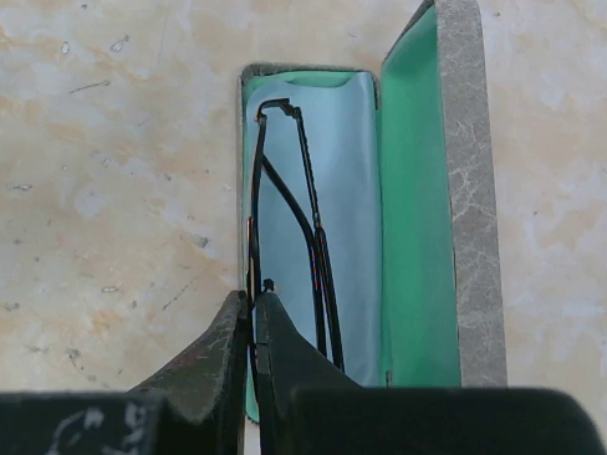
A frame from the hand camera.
Operator: I want to know how far the point at column 304, row 382 is from the camera. Measure in millimeters.
Robot: Approximately 80 millimeters
Operator: Distance from camera: which is greater, the point at column 347, row 228 or the point at column 454, row 209?
Robot: The point at column 347, row 228
Operator: Tell me the distance from the viewpoint to the point at column 399, row 41. Measure in millimeters.
Robot: Approximately 202 millimeters
Operator: Under 400 millimeters from the camera, the point at column 477, row 157?
Robot: Yes
Operator: Which is nearer to us in this shot, the point at column 545, row 123 or the point at column 96, row 366?
Robot: The point at column 96, row 366
Operator: If I drew a straight line from the point at column 347, row 228 to the point at column 454, row 209, how long would it be, in millimeters?
Robot: Approximately 65 millimeters
